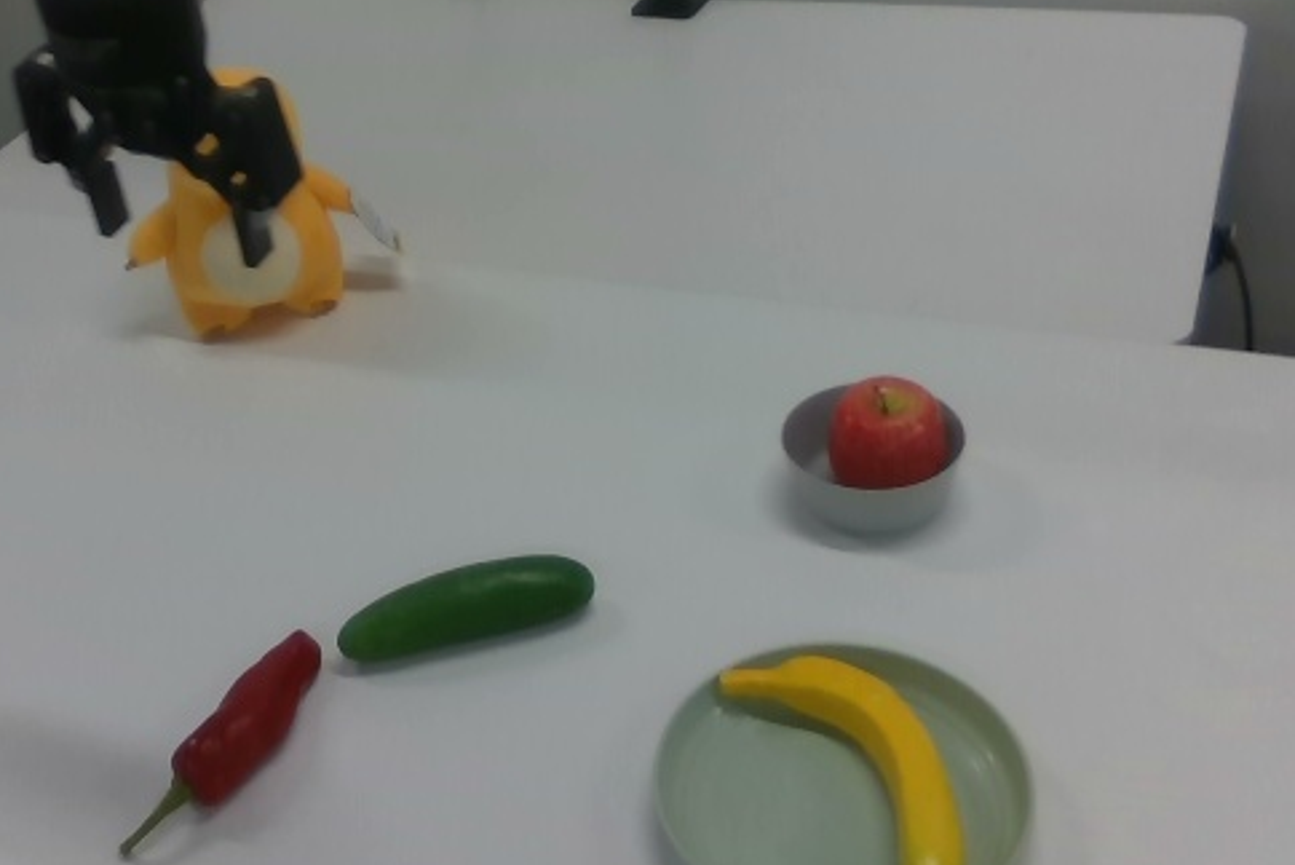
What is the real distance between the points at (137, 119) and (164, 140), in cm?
2.1
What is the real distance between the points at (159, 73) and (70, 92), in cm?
7.5
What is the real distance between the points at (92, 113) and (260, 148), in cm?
9.9
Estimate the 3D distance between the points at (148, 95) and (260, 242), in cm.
9.4
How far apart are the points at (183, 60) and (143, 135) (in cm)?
5.8
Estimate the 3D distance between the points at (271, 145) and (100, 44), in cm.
9.5
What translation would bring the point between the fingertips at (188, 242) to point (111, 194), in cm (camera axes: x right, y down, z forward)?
-4.2, -2.6, 0.4
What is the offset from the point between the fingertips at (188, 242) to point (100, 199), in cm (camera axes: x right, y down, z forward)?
-4.6, -2.3, -0.4
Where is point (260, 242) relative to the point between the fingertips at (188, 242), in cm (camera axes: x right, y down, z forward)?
4.3, 0.2, -3.7
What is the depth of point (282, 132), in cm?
79.5
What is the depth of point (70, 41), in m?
0.754
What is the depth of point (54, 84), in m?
0.827
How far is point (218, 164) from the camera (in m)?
0.803
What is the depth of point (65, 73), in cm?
77.3
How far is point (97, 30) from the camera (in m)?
0.744
